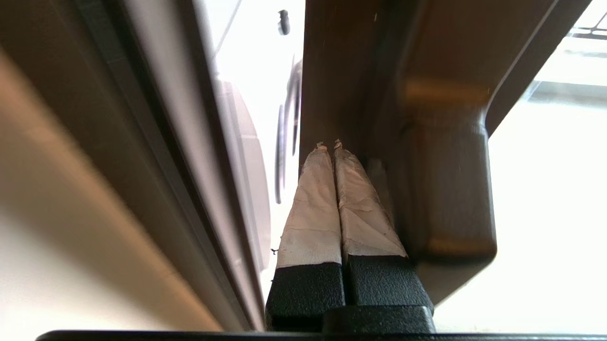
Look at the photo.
The spot at pixel (x=507, y=250) is at a depth of 1.43 m.
From the viewpoint of this photo, the spot at pixel (x=511, y=190) is 1.62 m away.
Relative to the camera, the spot at pixel (x=508, y=246) sits at a depth of 1.44 m.
From where the picture was taken, the spot at pixel (x=511, y=238) is about 1.46 m away.
